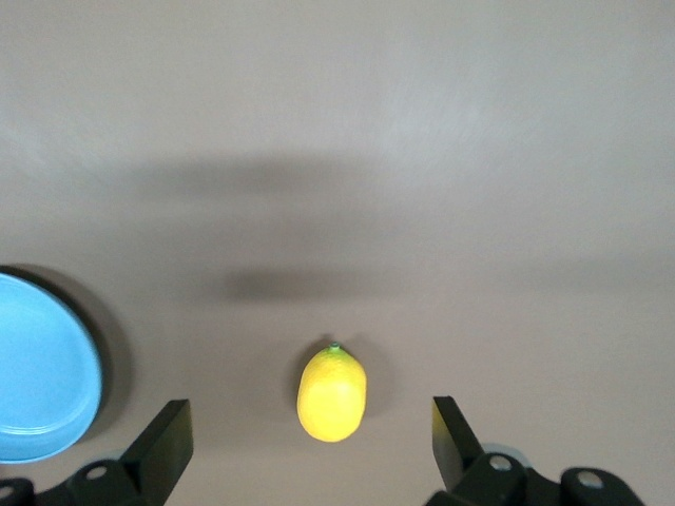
[request] Do you have the blue plate in sight? Write 1 for yes and 0 for no.
[reply] 1
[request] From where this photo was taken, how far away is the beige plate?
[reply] I can't spot any beige plate.
[request] Do you have the lemon in sight? Write 1 for yes and 0 for no.
[reply] 1
